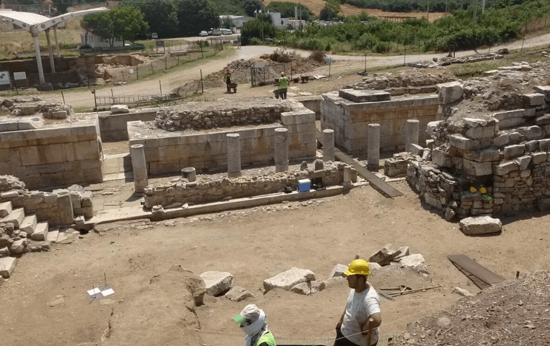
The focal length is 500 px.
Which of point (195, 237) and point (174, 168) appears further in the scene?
point (174, 168)

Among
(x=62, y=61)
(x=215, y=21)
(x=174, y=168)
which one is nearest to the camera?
(x=174, y=168)

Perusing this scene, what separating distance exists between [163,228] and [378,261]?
518 cm

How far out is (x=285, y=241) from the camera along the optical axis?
36.5 ft

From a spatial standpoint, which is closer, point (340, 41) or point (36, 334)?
point (36, 334)

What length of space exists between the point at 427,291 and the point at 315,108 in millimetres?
15301

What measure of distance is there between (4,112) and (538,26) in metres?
38.4

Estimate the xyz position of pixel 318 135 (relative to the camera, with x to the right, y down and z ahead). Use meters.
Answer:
(1.58, -1.35, 18.35)

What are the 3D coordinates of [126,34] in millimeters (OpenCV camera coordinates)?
(-15511, -14443, 52748)

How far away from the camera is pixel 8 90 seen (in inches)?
1319

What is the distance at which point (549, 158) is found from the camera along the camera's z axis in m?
11.8

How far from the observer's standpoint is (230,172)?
14650 mm

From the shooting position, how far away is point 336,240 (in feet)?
36.5

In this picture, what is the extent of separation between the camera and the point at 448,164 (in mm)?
12450

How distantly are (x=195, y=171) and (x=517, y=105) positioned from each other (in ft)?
29.6

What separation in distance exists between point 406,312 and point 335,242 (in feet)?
12.4

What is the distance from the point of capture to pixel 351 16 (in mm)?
71467

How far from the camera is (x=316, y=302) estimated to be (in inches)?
315

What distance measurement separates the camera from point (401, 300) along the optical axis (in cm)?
781

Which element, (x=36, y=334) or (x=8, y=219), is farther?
(x=8, y=219)

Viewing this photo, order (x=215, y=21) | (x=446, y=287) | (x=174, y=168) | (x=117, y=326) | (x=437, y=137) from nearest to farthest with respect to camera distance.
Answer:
(x=117, y=326), (x=446, y=287), (x=437, y=137), (x=174, y=168), (x=215, y=21)

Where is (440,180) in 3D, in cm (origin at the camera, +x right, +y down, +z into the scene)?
(405, 17, 1226)

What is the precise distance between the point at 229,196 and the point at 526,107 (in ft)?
25.3
